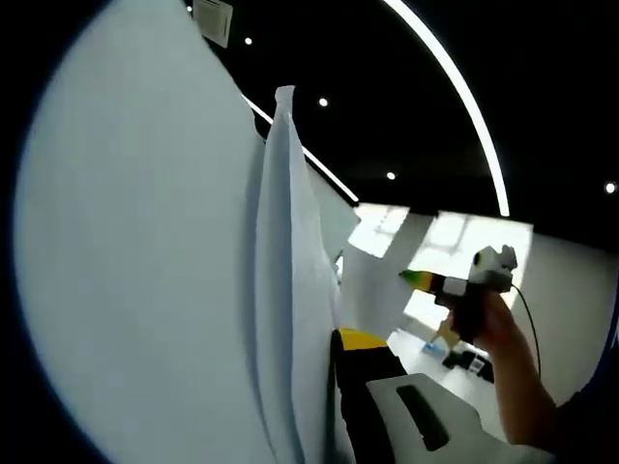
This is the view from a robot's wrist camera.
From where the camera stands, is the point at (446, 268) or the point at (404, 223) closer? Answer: The point at (446, 268).
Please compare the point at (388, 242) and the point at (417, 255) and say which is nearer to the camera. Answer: The point at (417, 255).
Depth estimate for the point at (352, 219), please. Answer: 1.69 m.
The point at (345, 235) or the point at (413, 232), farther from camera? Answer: The point at (413, 232).
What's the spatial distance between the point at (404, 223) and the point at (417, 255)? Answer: 0.82 m.
